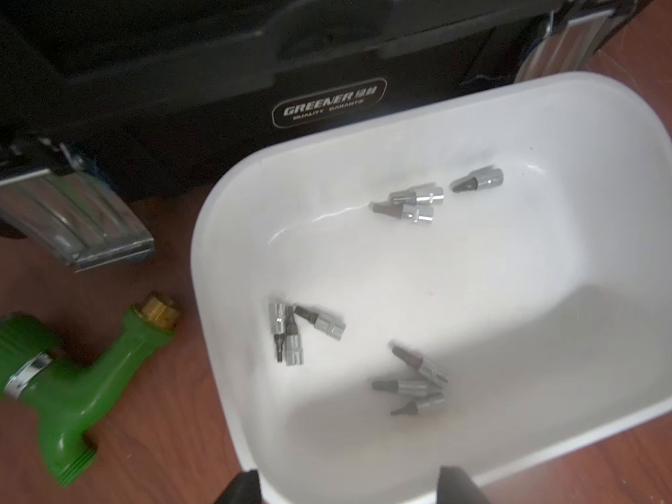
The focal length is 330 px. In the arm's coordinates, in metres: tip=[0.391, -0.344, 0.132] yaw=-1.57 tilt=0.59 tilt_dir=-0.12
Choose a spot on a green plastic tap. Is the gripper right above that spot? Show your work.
Green plastic tap: pixel (10, 360)
Spot straight below the gripper: (338, 400)
Gap right in the picture ~ -0.169 m
Gap up in the picture ~ 0.028 m
Picture right, in the arm's axes = (cos(yaw), sin(yaw)) = (cos(-1.57), sin(-1.57)) = (0.001, -1.000)
Picture up, in the arm's axes = (-sin(yaw), cos(yaw)) = (1.000, 0.001)
Move = gap right * picture right + gap up * picture up = -0.169 * (0.001, -1.000) + 0.028 * (1.000, 0.001) = (0.028, 0.169) m
Goal = tip + move = (0.391, -0.344) + (0.028, 0.169) = (0.419, -0.175) m
Distance to move = sqrt(0.028**2 + 0.169**2) = 0.171 m
Lined up (within 0.02 m)? 0.171 >= 0.02, so no
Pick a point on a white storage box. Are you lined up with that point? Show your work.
White storage box: pixel (552, 291)
Spot straight below the gripper: (338, 400)
Gap right in the picture ~ 0.144 m
Gap up in the picture ~ 0.066 m
Picture right, in the arm's axes = (cos(yaw), sin(yaw)) = (cos(-1.57), sin(-1.57)) = (0.001, -1.000)
Picture up, in the arm's axes = (-sin(yaw), cos(yaw)) = (1.000, 0.001)
Move = gap right * picture right + gap up * picture up = 0.144 * (0.001, -1.000) + 0.066 * (1.000, 0.001) = (0.066, -0.144) m
Goal = tip + move = (0.391, -0.344) + (0.066, -0.144) = (0.457, -0.488) m
Distance to move = sqrt(0.066**2 + (-0.144)**2) = 0.158 m
Lined up (within 0.02 m)? 0.158 >= 0.02, so no
